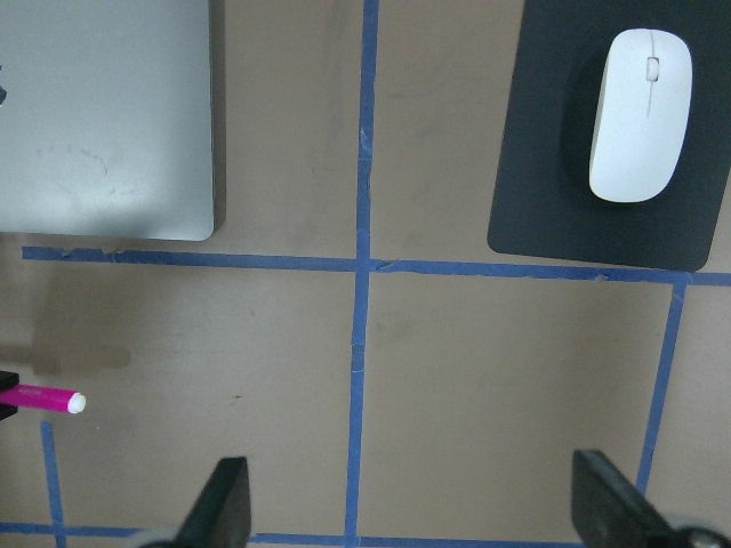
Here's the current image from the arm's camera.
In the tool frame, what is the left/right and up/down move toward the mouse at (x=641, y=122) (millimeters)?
right by 165; up by 135

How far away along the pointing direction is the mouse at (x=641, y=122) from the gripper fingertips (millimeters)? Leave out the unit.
201

